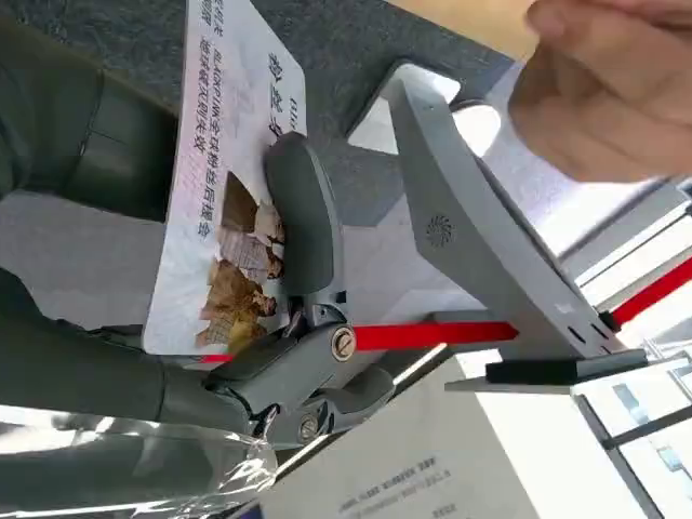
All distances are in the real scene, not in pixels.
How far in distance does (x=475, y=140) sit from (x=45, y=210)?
1.54m

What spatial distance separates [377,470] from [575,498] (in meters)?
1.33

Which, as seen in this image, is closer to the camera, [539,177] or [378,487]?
[539,177]

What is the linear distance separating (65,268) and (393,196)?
129.3cm

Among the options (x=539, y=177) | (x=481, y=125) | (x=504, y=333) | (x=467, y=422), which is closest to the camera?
(x=504, y=333)

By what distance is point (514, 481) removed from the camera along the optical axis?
270.6 cm

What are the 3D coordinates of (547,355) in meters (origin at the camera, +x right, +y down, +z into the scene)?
(0.440, 0.210, 1.055)

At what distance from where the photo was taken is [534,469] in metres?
2.79

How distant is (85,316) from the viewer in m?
1.86

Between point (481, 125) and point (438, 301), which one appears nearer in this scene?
point (481, 125)

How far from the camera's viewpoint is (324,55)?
4.295 feet

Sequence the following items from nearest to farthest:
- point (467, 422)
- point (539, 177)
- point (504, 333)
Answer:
point (504, 333) → point (539, 177) → point (467, 422)

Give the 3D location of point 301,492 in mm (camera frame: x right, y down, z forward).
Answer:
(-421, 2164, 4280)

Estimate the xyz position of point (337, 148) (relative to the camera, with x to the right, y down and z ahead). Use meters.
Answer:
(-0.031, -0.384, 1.623)

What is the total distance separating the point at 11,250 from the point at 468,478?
9.022 feet

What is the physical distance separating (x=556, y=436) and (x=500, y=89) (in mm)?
2412

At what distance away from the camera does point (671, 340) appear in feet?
10.83

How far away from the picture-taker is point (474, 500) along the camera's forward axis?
9.456ft

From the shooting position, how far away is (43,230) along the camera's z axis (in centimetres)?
144.0

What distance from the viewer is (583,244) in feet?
10.45

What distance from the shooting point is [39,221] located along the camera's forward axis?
4.605 ft

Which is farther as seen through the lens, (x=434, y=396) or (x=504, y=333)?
(x=434, y=396)

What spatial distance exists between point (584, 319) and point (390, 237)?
1.18 metres
